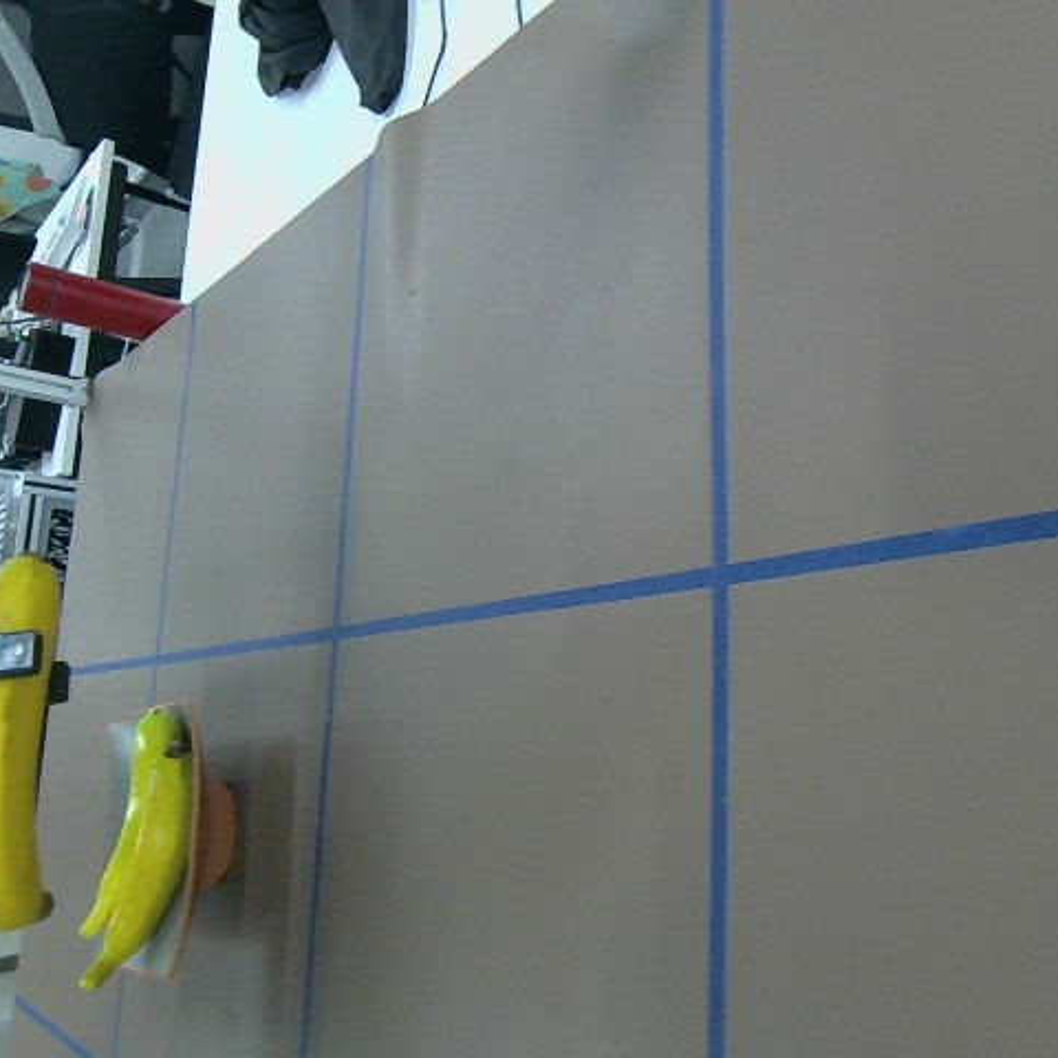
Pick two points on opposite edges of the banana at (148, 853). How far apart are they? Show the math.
Physical span ≈ 17.5 cm
Edge pixels: (124, 961), (179, 720)
Span in the image = √((179 − 124)² + (961 − 720)²) = 247 px
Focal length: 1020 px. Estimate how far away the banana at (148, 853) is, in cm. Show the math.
Distance from the camera = focal length × physical span / span in the image = 1020 × 17.5 / 247 = 72.3 cm
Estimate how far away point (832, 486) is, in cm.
46.6
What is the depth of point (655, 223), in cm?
58.6
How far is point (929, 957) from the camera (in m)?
0.399
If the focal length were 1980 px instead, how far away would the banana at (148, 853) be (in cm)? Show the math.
Distance from the camera = focal length × physical span / span in the image = 1980 × 17.5 / 247 = 140.3 cm
